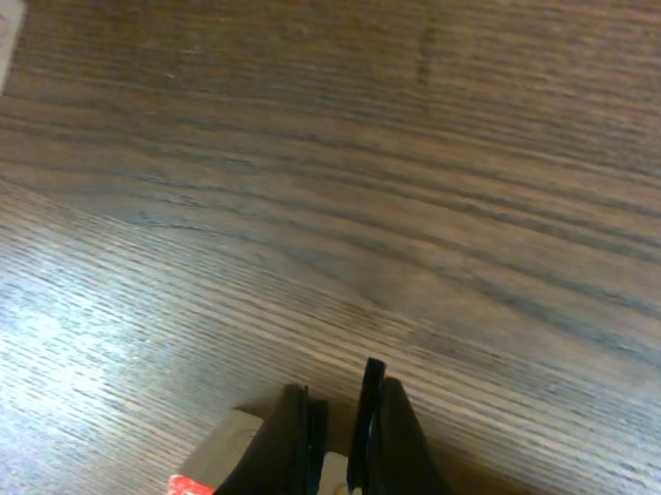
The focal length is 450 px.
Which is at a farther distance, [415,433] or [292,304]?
[292,304]

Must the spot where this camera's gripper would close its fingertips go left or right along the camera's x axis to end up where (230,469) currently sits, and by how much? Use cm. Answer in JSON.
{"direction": "left", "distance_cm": 1.9}

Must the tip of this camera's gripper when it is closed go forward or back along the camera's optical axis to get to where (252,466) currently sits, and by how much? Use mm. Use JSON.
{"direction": "back", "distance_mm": 36}

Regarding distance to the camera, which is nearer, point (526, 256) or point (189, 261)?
point (526, 256)

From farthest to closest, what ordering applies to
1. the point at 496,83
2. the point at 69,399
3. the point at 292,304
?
the point at 69,399 > the point at 292,304 > the point at 496,83

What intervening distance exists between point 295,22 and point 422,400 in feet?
0.32

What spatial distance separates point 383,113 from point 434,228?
3.0 centimetres

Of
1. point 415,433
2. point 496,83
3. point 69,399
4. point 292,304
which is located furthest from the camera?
point 69,399

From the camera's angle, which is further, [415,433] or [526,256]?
[526,256]

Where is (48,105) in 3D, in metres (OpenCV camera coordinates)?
(-0.083, -0.042, 0.127)

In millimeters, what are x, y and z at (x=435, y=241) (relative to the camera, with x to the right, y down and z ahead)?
(25, -1, 107)

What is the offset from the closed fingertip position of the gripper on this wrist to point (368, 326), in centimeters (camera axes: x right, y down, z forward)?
(1.4, -1.4, 2.0)

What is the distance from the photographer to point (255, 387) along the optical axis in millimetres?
126

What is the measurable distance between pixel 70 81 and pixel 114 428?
10.8 cm

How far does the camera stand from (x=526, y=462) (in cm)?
11.1

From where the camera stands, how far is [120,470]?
5.71 inches

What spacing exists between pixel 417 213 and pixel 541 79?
3.8cm

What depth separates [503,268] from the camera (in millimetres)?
105

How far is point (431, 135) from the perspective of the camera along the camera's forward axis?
4.07 inches

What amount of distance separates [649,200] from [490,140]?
3.4 centimetres

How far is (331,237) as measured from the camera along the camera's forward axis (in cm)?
11.3

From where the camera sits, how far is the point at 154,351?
0.13 meters

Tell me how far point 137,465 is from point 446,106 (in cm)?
14.3

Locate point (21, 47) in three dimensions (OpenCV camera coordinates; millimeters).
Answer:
(-91, -59, 126)

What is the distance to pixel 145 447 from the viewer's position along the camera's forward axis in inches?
5.53

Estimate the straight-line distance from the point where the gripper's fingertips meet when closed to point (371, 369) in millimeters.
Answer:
24

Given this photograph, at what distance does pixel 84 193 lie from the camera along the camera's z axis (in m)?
0.13
